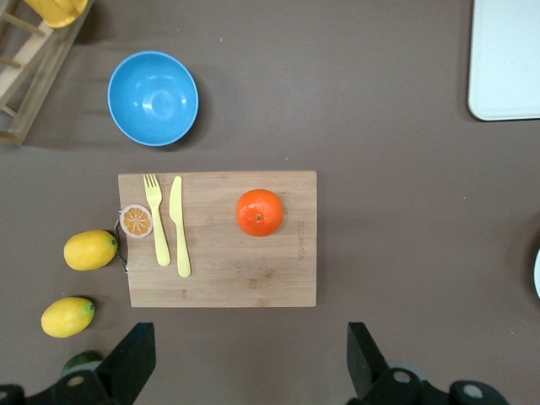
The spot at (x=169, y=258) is 16 mm above the table.
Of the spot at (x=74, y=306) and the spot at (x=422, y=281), the spot at (x=74, y=306) is higher.
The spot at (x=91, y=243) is 48 mm above the table.
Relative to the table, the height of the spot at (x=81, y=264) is 54 mm.
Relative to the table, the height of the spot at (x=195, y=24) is 0 mm.
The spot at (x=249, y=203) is 63 mm above the table.
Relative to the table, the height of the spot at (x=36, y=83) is 18 mm.
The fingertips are 401 mm off the table.
